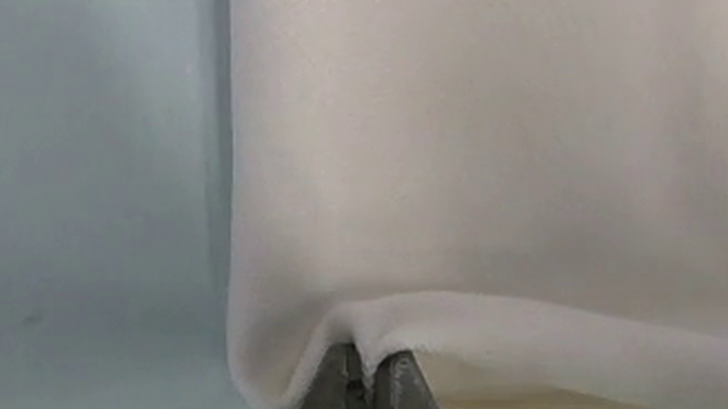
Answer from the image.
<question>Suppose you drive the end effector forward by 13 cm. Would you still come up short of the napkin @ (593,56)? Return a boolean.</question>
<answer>False</answer>
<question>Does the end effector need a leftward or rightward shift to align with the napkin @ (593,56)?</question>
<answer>Easy: right.</answer>
